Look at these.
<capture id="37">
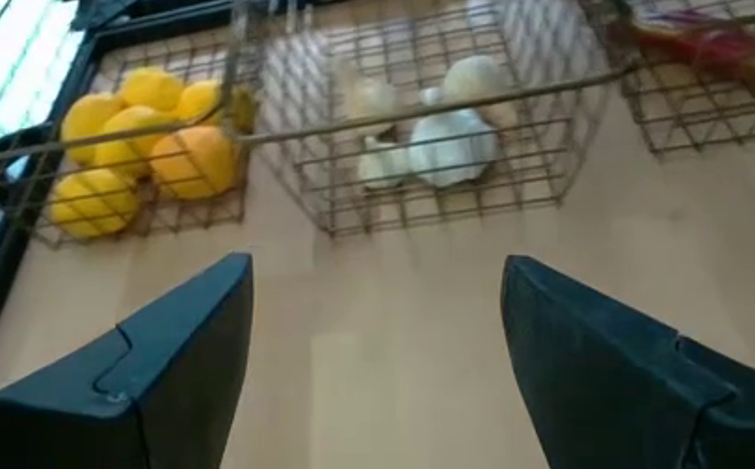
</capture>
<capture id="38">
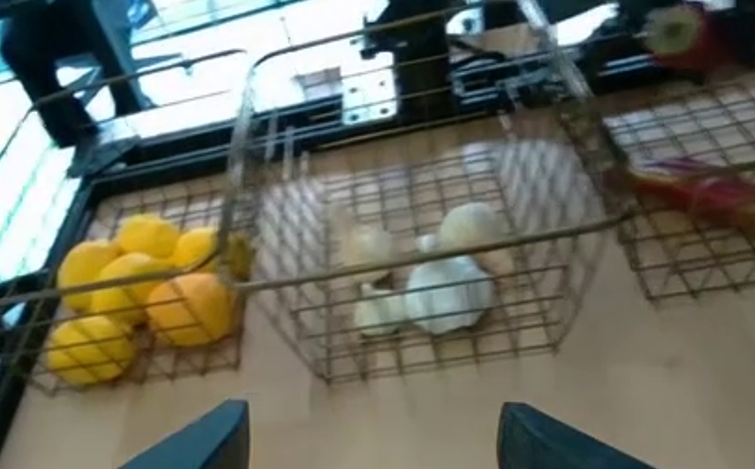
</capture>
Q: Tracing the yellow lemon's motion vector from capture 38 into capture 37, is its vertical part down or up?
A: Up.
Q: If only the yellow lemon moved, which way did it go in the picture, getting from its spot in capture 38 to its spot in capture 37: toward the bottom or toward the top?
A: Toward the top.
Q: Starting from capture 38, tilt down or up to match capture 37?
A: Down.
